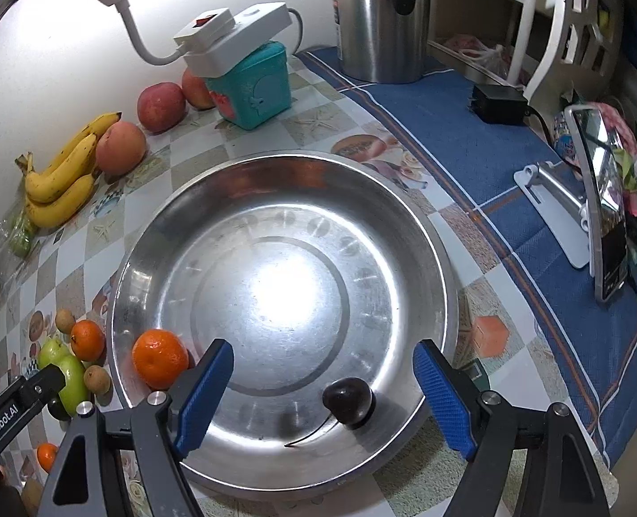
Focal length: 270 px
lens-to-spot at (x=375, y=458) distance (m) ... 0.104
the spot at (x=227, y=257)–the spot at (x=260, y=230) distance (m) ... 0.033
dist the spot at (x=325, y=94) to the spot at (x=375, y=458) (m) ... 0.358
